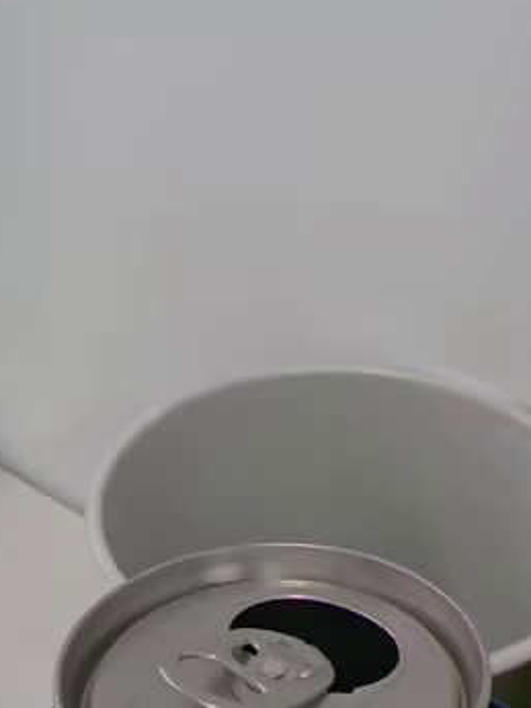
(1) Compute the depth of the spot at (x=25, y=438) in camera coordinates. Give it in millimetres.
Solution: It's 677 millimetres away.
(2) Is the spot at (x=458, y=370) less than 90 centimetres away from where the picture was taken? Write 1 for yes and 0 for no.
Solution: 1
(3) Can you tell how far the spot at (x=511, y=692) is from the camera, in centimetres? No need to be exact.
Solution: Looks like 26 centimetres.
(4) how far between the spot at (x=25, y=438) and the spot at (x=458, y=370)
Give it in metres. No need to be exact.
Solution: Estimated: 0.42 metres.
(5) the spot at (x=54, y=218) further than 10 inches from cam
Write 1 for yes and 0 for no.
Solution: 1
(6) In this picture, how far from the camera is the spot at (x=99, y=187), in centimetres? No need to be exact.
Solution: It's roughly 50 centimetres from the lens.
